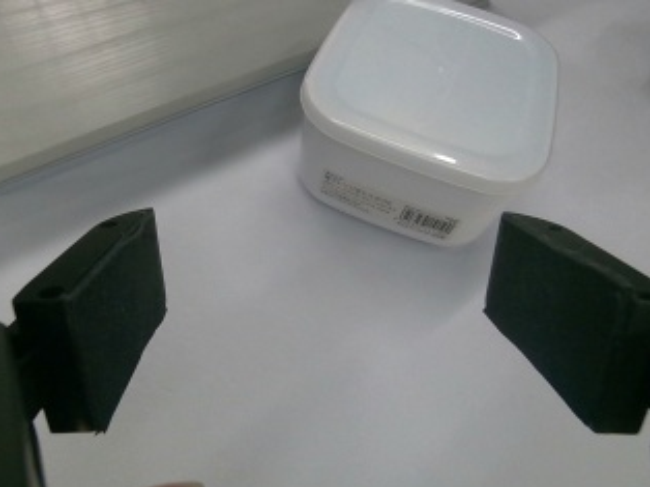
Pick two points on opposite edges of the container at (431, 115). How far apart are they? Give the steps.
Real size: about 10.9 cm
Edge pixels: (307, 74), (547, 159)
Size in pixels = sqrt((547 - 307)^2 + (159 - 74)^2) = 255 px
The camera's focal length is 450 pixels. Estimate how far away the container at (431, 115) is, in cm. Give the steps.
Depth = focal length * real size / size in pixels = 450 * 10.9 / 255 = 19.2 cm
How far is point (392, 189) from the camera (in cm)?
20.4
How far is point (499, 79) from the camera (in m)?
0.213
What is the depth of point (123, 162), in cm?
24.5
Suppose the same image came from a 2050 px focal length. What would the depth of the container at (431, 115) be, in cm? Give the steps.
Depth = focal length * real size / size in pixels = 2050 * 10.9 / 255 = 87.6 cm
